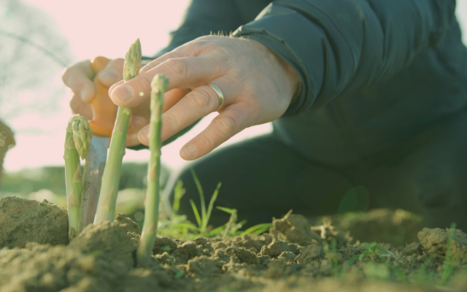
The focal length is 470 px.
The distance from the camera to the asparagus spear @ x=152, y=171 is 397 millimeters.
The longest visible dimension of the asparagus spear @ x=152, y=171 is 160 millimeters.
